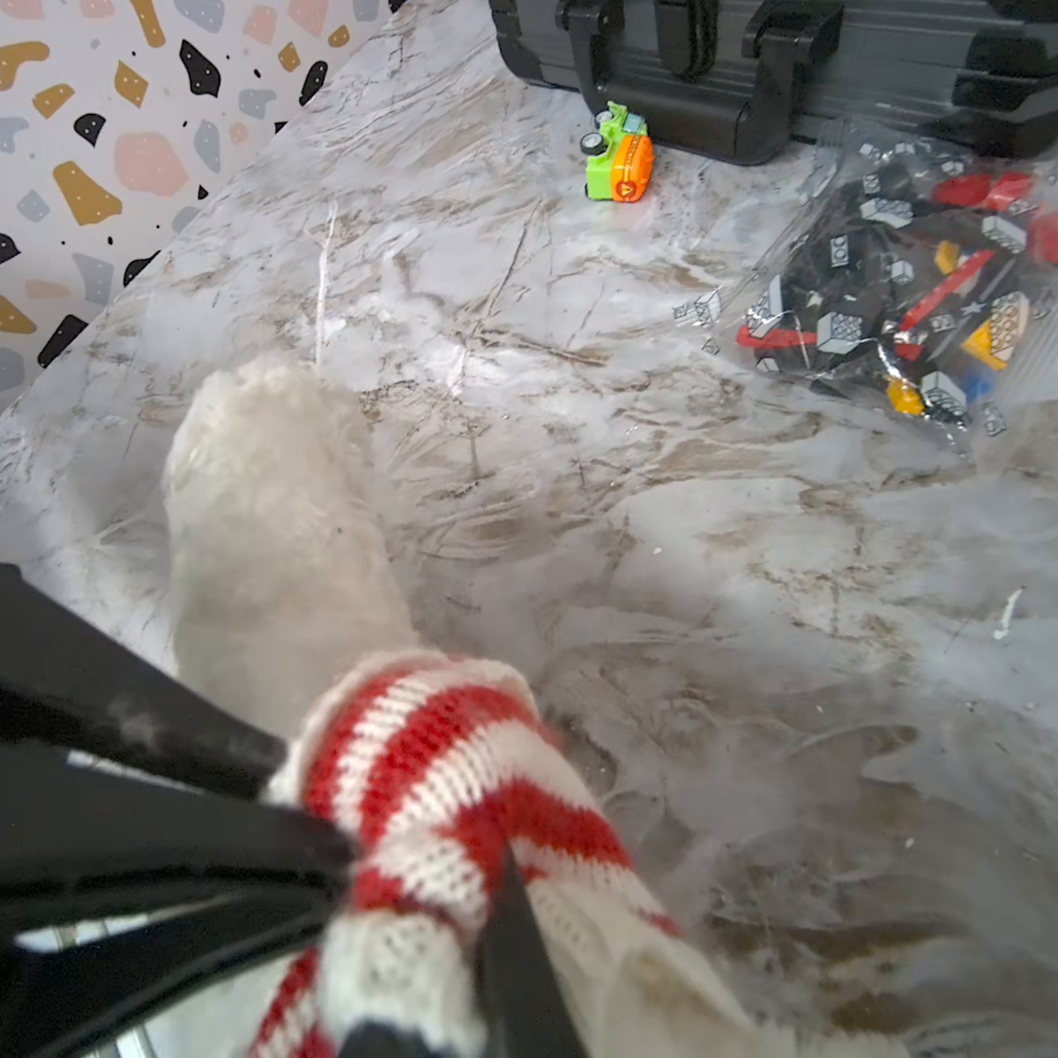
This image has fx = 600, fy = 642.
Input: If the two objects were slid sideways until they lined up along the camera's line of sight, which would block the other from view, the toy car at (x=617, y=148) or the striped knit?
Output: the striped knit
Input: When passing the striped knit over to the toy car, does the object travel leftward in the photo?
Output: no
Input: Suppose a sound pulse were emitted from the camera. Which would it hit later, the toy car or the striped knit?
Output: the toy car
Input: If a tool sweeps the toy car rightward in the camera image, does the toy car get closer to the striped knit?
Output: no
